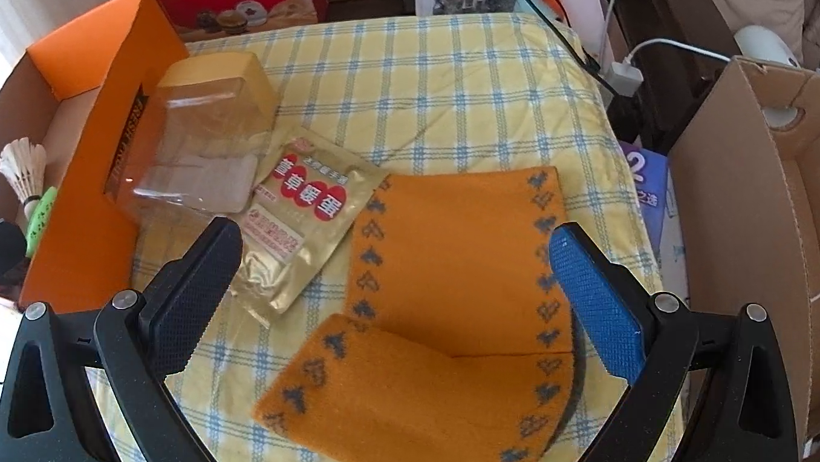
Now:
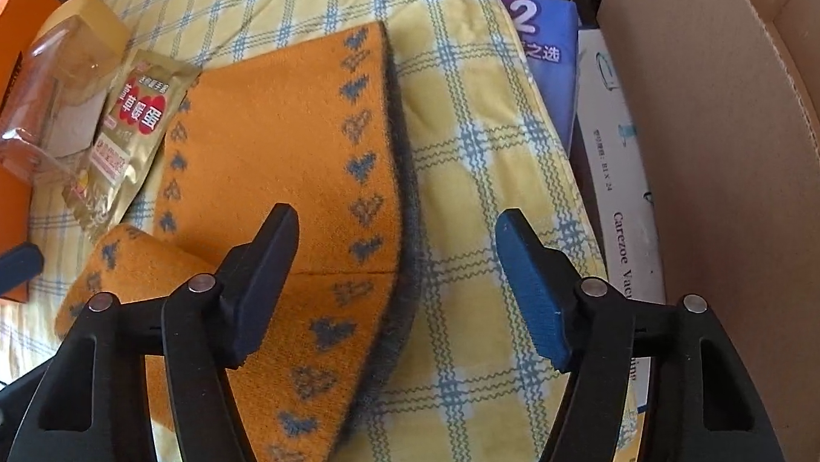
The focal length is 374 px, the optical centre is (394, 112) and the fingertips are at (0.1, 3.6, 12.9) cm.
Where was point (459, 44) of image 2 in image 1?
[602, 191]
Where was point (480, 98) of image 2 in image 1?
[615, 234]
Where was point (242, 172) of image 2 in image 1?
[443, 274]
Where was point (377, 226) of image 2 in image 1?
[555, 322]
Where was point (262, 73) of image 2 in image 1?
[459, 193]
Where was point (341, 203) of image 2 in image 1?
[530, 305]
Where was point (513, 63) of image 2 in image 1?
[632, 208]
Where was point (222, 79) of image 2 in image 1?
[417, 189]
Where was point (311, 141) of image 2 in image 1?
[507, 258]
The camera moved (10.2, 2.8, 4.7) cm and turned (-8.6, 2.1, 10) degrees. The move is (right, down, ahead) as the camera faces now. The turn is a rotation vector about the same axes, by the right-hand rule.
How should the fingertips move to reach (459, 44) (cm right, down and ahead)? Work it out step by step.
Same point in image 1: (602, 191)
Lens distortion: too large to triangulate
Estimated depth ~ 17.7 cm
Right of the camera = (x - centre x) * depth / focal length = (459 - 394) * 17.7 / 374 = 3.1 cm
Down from the camera = (y - centre y) * depth / focal length = (44 - 112) * 17.7 / 374 = -3.2 cm
From the fingertips = (right, down, depth) - fingertips = (3.1, -3.2, 17.7) - (0.1, 3.6, 12.9) = (3.0, -6.8, 4.8) cm
Between the fingers? no
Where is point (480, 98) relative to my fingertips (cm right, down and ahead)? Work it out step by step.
Same point in image 1: (615, 234)
Lens distortion: too large to triangulate
Estimated depth ~ 16.0 cm
Right of the camera = (x - centre x) * depth / focal length = (480 - 394) * 16.0 / 374 = 3.7 cm
Down from the camera = (y - centre y) * depth / focal length = (98 - 112) * 16.0 / 374 = -0.6 cm
From the fingertips = (right, down, depth) - fingertips = (3.7, -0.6, 16.0) - (0.1, 3.6, 12.9) = (3.6, -4.2, 3.1) cm
Between the fingers? no
